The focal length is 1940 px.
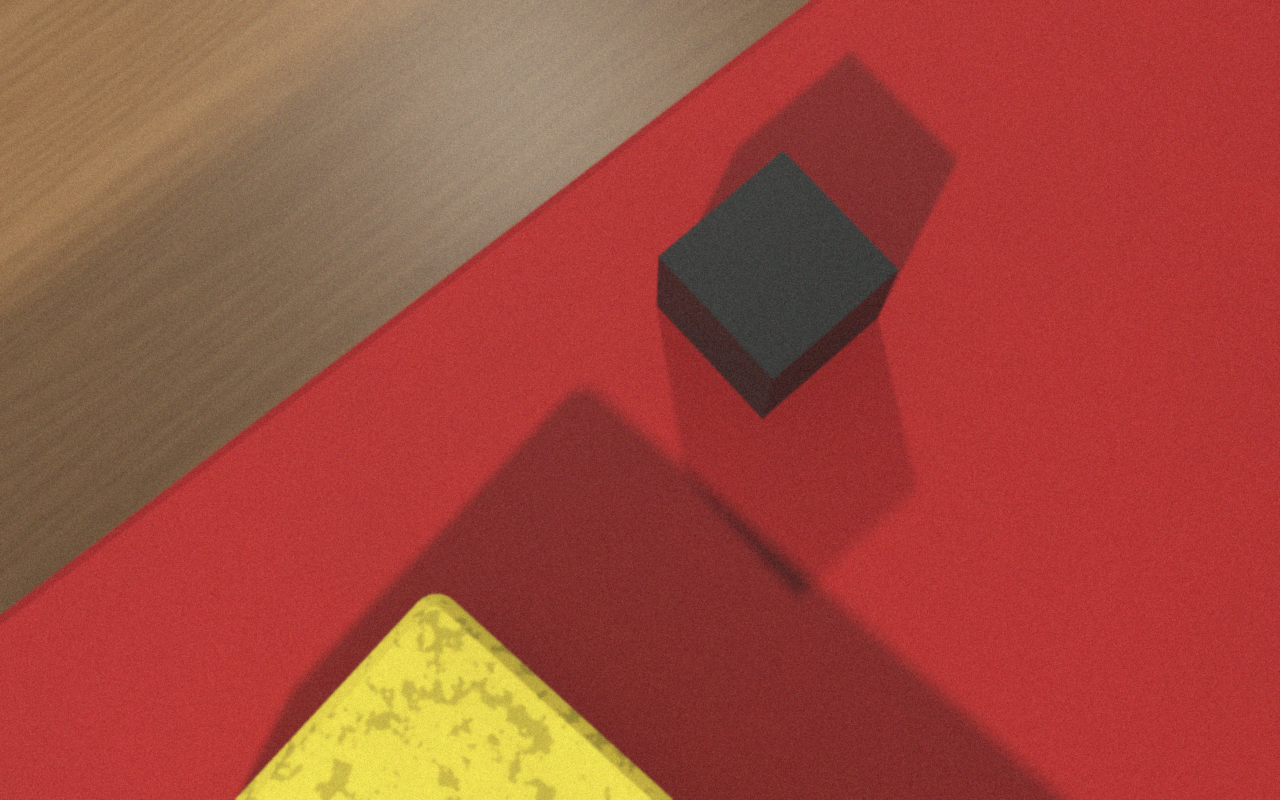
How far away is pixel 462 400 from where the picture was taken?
1.027 feet

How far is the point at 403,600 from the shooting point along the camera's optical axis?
0.305 m

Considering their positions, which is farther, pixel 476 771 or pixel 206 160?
pixel 206 160

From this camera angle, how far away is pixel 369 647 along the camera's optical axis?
30.3cm

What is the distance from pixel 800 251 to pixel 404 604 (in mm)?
83

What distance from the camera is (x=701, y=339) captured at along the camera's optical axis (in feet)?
1.009

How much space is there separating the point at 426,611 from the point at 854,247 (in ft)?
0.279

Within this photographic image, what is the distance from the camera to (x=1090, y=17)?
0.329m

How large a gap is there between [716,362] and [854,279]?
1.19 inches

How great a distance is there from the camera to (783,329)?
0.289m

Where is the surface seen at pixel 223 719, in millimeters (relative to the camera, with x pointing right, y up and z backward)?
(-65, -50, -301)

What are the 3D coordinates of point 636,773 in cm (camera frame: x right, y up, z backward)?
(0.0, -5.0, -26.1)

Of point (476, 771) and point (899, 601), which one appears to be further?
point (899, 601)

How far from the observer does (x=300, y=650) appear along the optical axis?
0.303m

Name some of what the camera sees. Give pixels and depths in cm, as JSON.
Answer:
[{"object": "cube", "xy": [773, 283], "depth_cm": 29.1}]

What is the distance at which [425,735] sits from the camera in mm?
261

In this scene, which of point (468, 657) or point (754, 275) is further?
point (754, 275)
